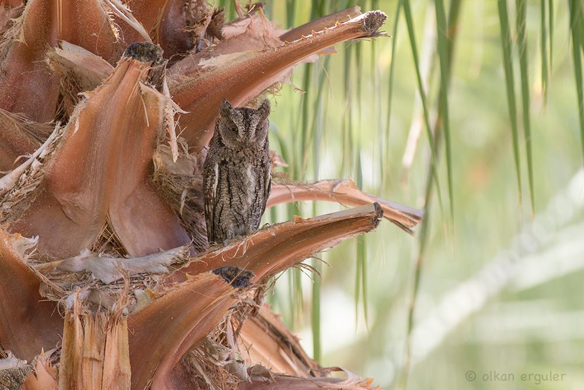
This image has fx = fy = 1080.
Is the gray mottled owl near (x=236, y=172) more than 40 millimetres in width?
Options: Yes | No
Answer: Yes
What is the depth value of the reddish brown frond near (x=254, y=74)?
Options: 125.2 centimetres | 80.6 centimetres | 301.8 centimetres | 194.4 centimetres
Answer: 125.2 centimetres
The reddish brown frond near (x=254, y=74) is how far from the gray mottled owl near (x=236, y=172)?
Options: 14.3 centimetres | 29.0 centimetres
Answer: 29.0 centimetres
